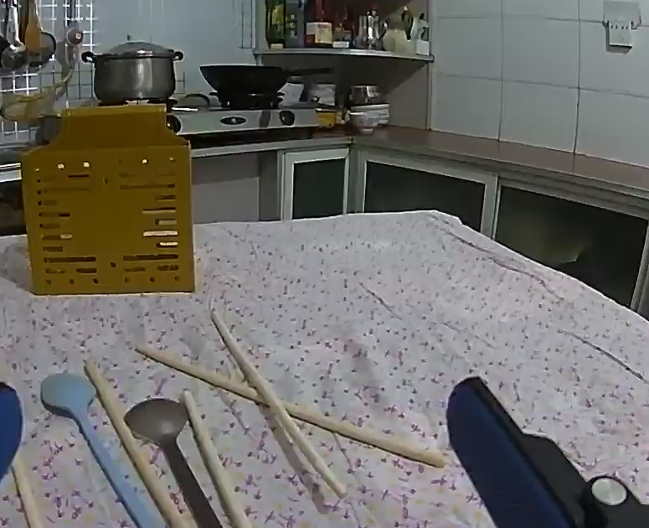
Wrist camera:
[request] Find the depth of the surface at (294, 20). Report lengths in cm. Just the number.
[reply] 196.5
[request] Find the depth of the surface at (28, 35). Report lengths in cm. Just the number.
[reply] 127.0
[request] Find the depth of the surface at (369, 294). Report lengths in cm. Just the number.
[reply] 45.8
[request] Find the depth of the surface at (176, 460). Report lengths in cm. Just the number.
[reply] 24.2
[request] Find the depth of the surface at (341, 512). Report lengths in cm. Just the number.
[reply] 22.0
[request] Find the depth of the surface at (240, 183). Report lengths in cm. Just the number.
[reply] 152.2
